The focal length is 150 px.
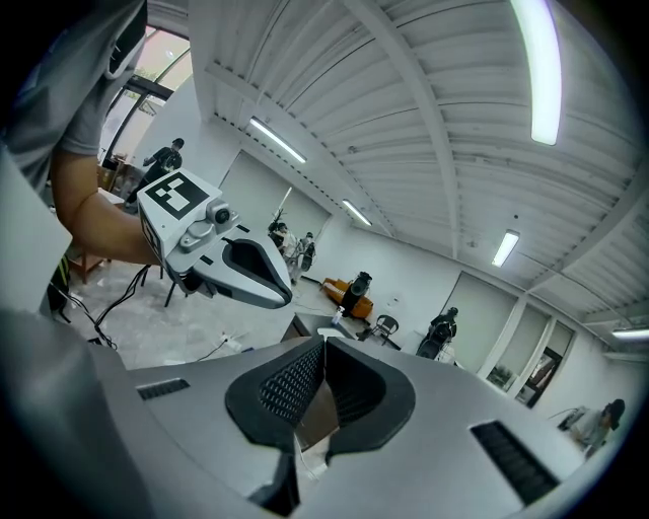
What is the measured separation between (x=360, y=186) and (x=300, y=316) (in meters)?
2.77

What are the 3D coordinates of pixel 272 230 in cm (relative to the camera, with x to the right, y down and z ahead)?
(-140.1, -72.0, 382.1)

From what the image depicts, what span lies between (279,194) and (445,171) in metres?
3.80

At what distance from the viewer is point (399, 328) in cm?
337.9

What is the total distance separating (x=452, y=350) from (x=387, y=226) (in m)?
3.34

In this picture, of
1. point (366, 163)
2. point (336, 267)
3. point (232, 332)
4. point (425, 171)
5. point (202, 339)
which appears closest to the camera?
point (202, 339)

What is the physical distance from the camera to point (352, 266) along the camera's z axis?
481.6cm

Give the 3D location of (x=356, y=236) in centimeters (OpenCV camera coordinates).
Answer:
(101.9, -73.0, 507.8)

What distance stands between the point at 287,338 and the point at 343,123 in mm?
2400

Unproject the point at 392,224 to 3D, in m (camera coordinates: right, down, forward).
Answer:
(1.751, -0.888, 3.788)

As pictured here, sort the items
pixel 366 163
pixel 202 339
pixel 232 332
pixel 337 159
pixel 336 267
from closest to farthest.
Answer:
pixel 202 339 → pixel 232 332 → pixel 366 163 → pixel 337 159 → pixel 336 267

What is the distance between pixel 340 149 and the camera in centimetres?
211.1

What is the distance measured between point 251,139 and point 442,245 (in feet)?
17.04

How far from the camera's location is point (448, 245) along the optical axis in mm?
2912

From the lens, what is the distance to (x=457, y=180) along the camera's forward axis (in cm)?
136.6

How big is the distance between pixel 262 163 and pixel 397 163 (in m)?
3.32

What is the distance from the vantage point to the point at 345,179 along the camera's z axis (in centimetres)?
270.7

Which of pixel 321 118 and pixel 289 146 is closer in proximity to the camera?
pixel 321 118

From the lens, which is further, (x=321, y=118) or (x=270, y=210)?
(x=270, y=210)

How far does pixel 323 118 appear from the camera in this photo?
5.216 ft

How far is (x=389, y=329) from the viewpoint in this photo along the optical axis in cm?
315.5

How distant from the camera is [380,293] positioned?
13.048ft

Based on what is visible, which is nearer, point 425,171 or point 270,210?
point 425,171
